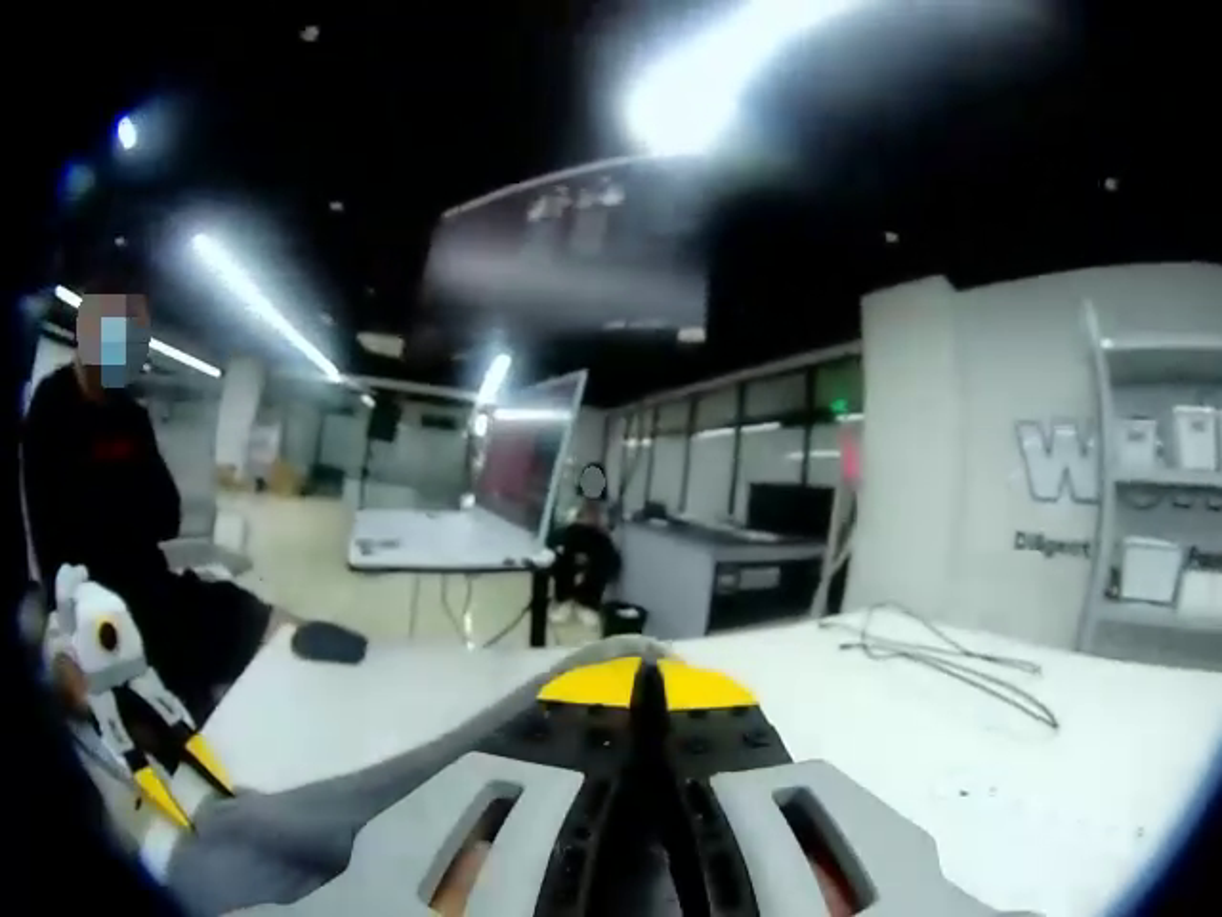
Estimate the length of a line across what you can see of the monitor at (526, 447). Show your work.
True size ≈ 22.2 cm
Opposite edges: (507, 521), (543, 382)
Size in pixels = √((543 − 507)² + (521 − 382)²) = 144 px
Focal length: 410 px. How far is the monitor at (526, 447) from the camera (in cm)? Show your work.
Depth = focal length × true size ÷ size in pixels = 410 × 22.2 ÷ 144 = 63.2 cm
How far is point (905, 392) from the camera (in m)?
2.12
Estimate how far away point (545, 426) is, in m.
0.57
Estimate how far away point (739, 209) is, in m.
2.11
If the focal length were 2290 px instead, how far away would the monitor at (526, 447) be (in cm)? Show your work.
Depth = focal length × true size ÷ size in pixels = 2290 × 22.2 ÷ 144 = 353.0 cm
